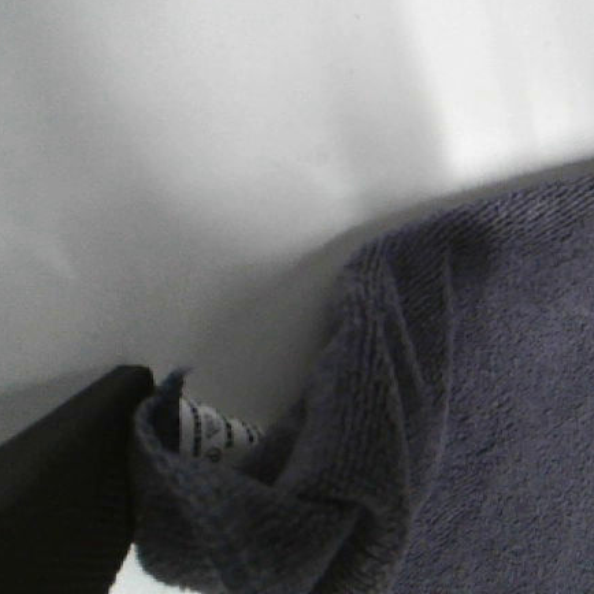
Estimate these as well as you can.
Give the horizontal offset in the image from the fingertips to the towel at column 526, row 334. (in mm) 38mm to the right
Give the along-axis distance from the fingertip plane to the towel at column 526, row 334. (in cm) 5.4cm
